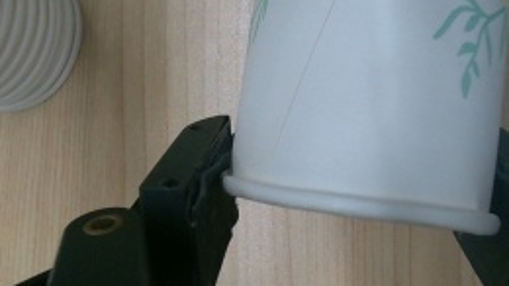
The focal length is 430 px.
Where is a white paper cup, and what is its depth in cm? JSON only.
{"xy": [372, 93], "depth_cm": 6.9}
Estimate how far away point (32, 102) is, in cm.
19.0
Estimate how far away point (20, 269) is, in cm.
19.5
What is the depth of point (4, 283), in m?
0.196
